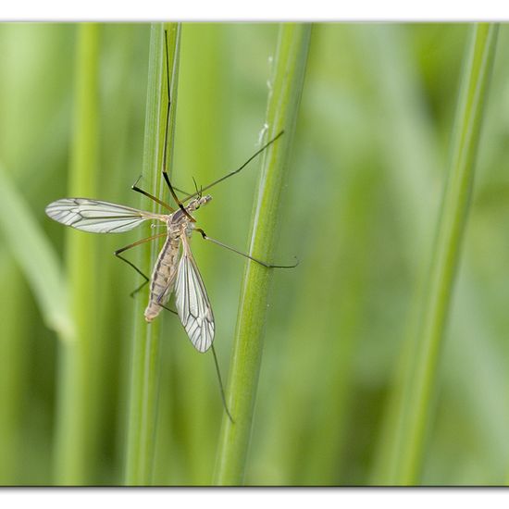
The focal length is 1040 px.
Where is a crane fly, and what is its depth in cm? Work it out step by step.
Location: (173, 247)
Edges: (165, 31), (231, 419)
Apparent size = sqrt((231 - 165)^2 + (419 - 31)^2) = 394 px
Real size ≈ 5.9 cm
Depth = focal length * real size / apparent size = 1040 * 5.9 / 394 = 15.6 cm
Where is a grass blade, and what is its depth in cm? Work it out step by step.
Location: (260, 250)
Edges: (227, 483), (297, 24)
Apparent size = sqrt((297 - 227)^2 + (483 - 24)^2) = 464 px
Real size ≈ 6.1 cm
Depth = focal length * real size / apparent size = 1040 * 6.1 / 464 = 13.7 cm
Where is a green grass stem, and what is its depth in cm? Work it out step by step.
Location: (445, 261)
Edges: (401, 483), (486, 24)
Apparent size = sqrt((486 - 401)^2 + (483 - 24)^2) = 467 px
Real size ≈ 6.5 cm
Depth = focal length * real size / apparent size = 1040 * 6.5 / 467 = 14.5 cm
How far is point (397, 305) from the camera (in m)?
0.202
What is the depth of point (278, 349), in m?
0.195
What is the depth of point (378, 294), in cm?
20.1
